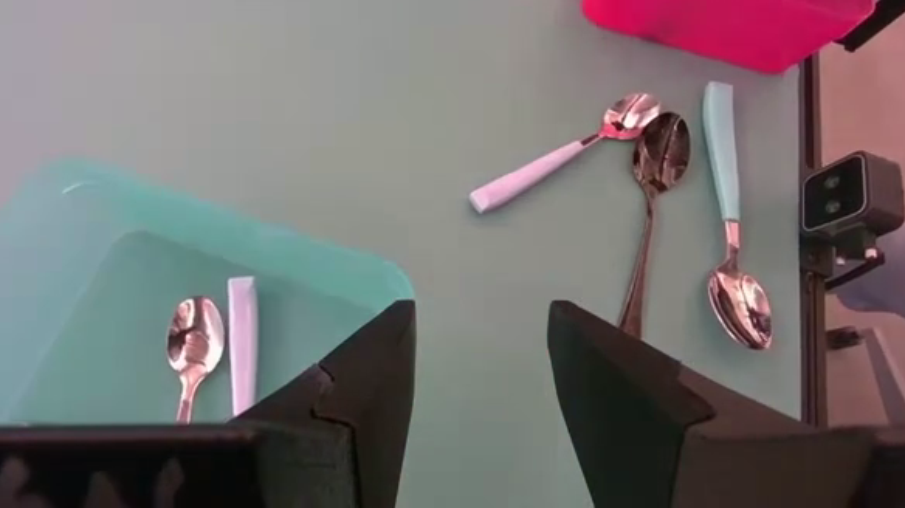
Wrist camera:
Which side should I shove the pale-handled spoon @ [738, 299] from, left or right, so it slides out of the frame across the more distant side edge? Right
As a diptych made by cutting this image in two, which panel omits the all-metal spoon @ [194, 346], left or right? Right
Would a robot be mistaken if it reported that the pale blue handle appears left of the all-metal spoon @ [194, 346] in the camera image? Yes
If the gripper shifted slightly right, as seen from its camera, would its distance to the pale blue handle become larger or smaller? Smaller
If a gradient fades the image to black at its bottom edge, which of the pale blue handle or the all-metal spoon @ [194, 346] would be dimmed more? The all-metal spoon
